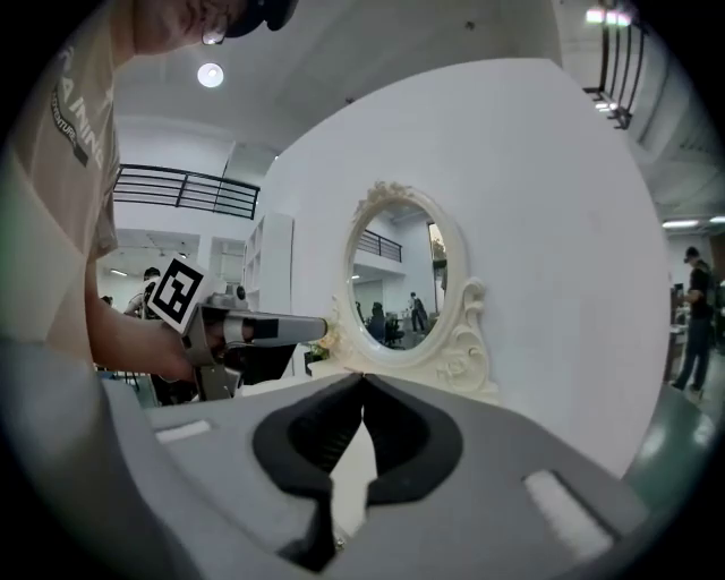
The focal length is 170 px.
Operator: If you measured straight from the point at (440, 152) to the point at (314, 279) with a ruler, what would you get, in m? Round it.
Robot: approx. 0.97 metres
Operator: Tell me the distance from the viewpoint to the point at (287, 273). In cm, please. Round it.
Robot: approx. 141 centimetres
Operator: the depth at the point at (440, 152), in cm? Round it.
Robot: approx. 53 centimetres
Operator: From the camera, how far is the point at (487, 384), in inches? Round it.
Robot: approx. 15 inches
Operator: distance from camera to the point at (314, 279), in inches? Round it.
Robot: approx. 43 inches
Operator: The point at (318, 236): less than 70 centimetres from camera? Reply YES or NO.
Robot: NO
